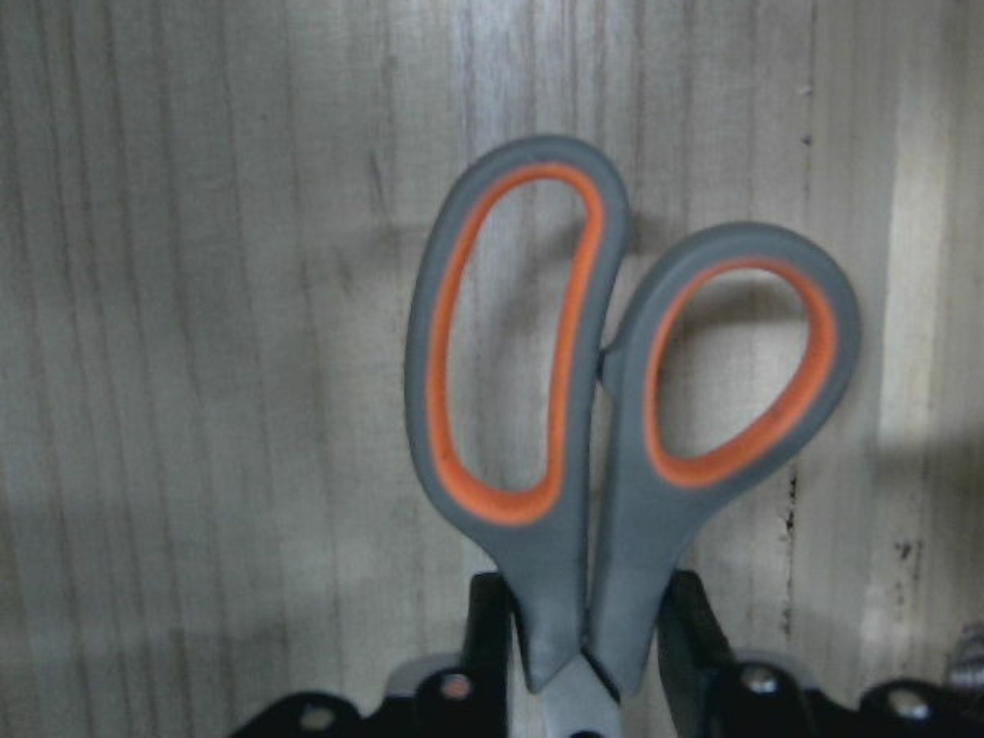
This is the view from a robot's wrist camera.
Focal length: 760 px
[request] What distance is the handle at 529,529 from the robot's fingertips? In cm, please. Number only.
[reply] 3.8
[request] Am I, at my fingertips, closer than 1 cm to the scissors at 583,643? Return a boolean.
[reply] false
